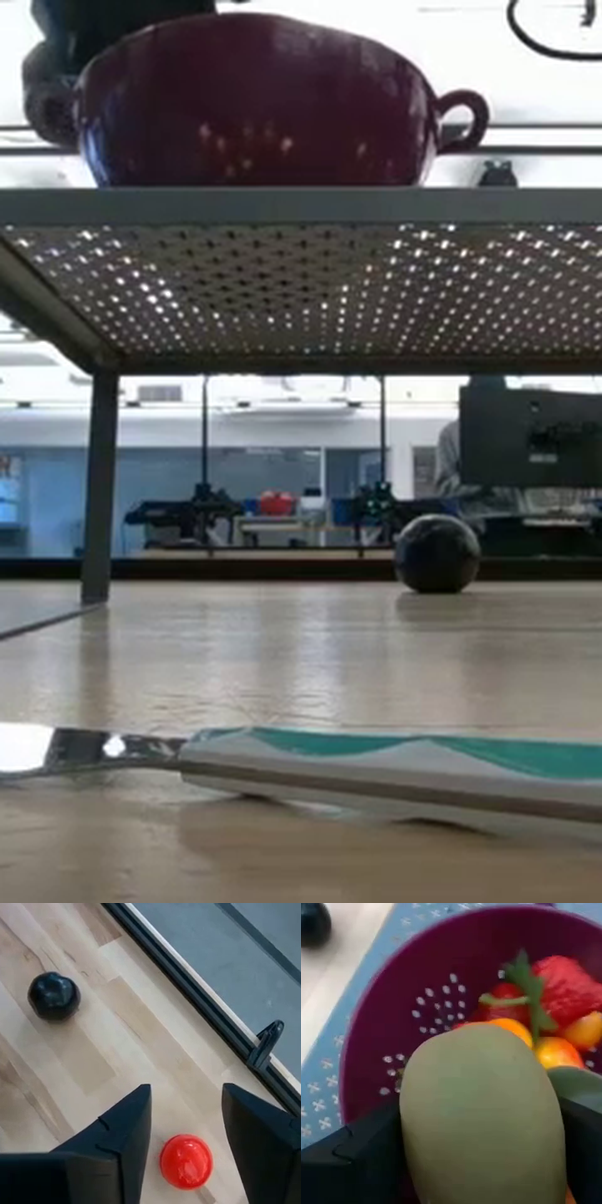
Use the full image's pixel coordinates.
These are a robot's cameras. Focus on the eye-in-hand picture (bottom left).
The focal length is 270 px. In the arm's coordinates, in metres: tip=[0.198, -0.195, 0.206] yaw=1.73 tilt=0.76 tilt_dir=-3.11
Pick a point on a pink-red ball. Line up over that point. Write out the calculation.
Pink-red ball: pixel (185, 1160)
Spot straight below the gripper: (151, 1141)
Gap right in the image ≈ 0.032 m
Gap up in the image ≈ -0.020 m
Image right, in the arm's axes = (cos(yaw), sin(yaw)) = (cos(1.73), sin(1.73)) = (-0.159, 0.987)
Image up, in the arm's axes = (-sin(yaw), cos(yaw)) = (-0.987, -0.159)
Move = gap right · image right + gap up · image up = 0.032 · (-0.159, 0.987) + (-0.020) · (-0.987, -0.159) = (0.015, 0.035) m
Target = tip + move = (0.198, -0.195) + (0.015, 0.035) = (0.213, -0.160) m
Length of the move = √(0.015² + 0.035²) = 0.038 m
Lined up to begin with (within 0.02 m)? 0.038 ≥ 0.02, so no
